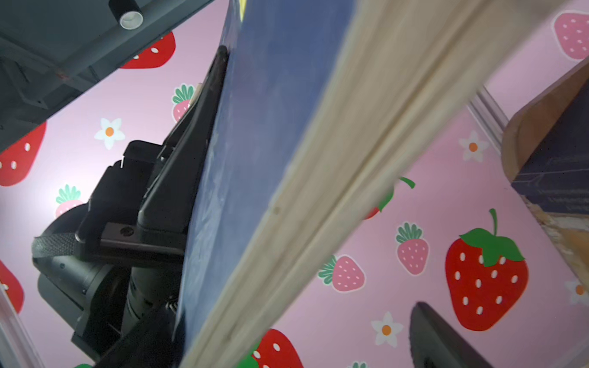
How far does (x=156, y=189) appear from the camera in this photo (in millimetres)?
130

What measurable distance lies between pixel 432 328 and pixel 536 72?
57.8 cm

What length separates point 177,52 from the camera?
604 millimetres

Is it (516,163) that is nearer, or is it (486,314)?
(516,163)

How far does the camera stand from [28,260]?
0.605 meters

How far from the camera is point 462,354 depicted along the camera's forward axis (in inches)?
2.77

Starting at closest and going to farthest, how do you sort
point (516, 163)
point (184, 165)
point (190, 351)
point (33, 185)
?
point (190, 351) < point (184, 165) < point (516, 163) < point (33, 185)

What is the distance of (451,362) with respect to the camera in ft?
0.231

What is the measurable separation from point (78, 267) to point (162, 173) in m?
0.129

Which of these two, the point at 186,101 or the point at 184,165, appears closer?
the point at 184,165

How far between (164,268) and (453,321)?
0.633 meters

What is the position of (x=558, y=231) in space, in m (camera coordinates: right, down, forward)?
(0.165, 0.027, 0.187)

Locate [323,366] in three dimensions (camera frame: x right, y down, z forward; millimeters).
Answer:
(55, 334, 607)

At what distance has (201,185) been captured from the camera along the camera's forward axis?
0.129 m

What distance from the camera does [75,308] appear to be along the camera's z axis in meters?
0.220

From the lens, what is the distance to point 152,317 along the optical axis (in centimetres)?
8.4

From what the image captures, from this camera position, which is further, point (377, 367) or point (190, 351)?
point (377, 367)

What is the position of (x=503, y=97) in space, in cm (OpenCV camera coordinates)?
(40.7, -16.0, 56.0)

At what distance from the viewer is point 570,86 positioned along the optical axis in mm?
189

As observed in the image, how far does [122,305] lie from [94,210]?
108 millimetres

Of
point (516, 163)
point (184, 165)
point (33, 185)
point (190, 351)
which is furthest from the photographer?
point (33, 185)

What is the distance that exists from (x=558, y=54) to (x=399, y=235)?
38.2 cm
